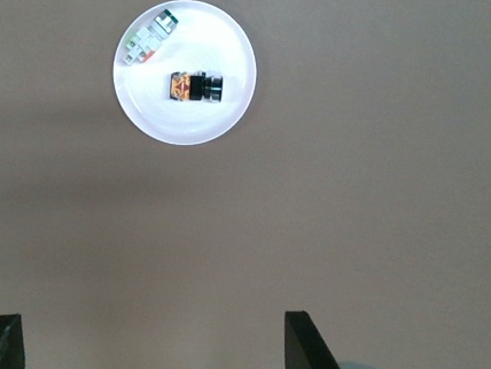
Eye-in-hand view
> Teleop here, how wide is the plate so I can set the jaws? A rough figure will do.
Around 186 millimeters.
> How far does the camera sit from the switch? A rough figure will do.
Around 564 millimeters.
